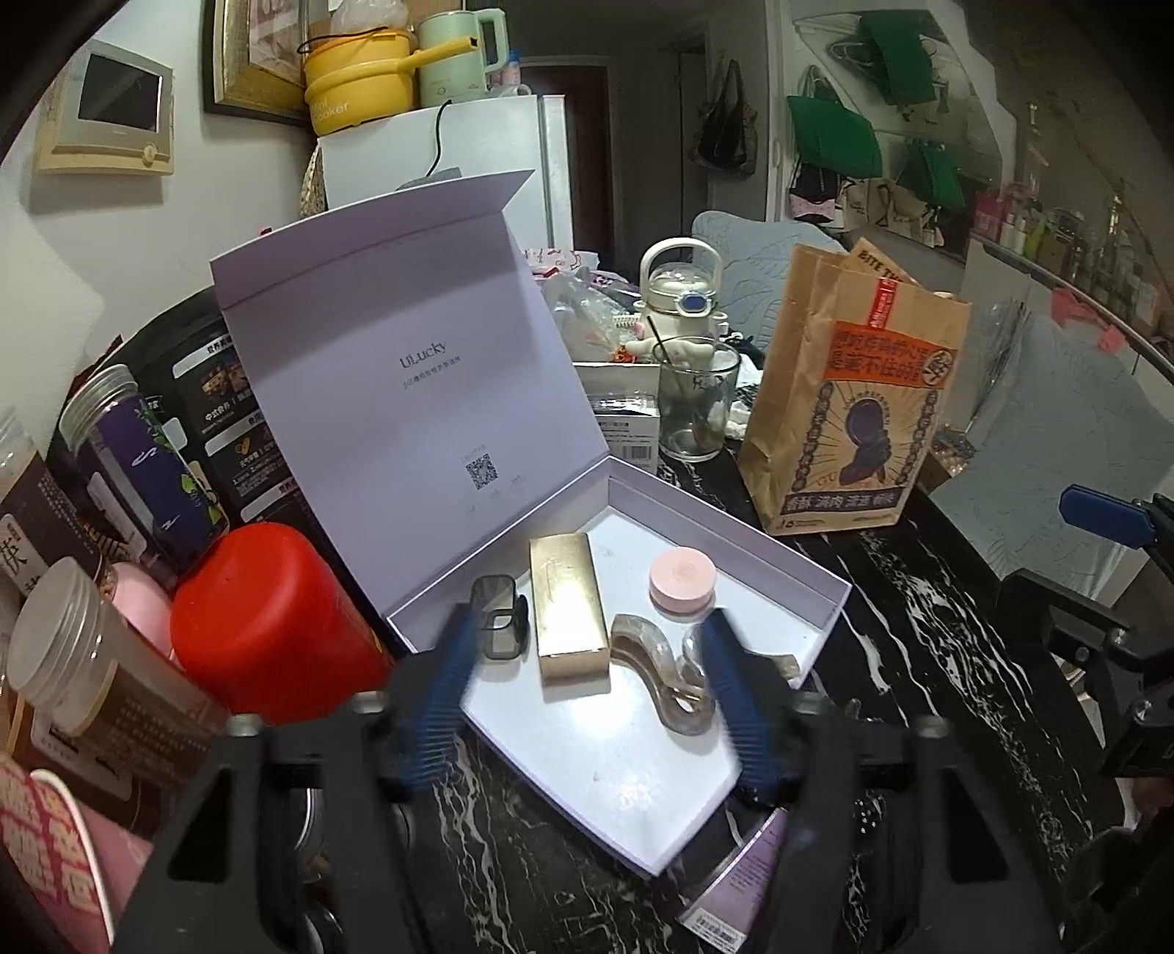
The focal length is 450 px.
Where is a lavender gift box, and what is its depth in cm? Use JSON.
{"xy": [800, 580], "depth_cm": 29.5}
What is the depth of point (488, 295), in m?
0.300
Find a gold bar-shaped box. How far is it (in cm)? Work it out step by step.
Location: (567, 606)
Edge pixels: (534, 618), (602, 611)
Apparent size = sqrt((602 - 534)^2 + (618 - 611)^2) = 68 px
Real size: about 4.4 cm
Depth = focal length * real size / apparent size = 450 * 4.4 / 68 = 29.1 cm
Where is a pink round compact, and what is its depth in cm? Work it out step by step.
Location: (681, 578)
Edge pixels: (676, 620), (687, 548)
Apparent size = sqrt((687 - 676)^2 + (620 - 548)^2) = 73 px
Real size: about 5.6 cm
Depth = focal length * real size / apparent size = 450 * 5.6 / 73 = 34.5 cm
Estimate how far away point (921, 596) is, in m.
0.311
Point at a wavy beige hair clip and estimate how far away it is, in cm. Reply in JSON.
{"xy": [665, 676], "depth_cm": 25.4}
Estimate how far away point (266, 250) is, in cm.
17.1
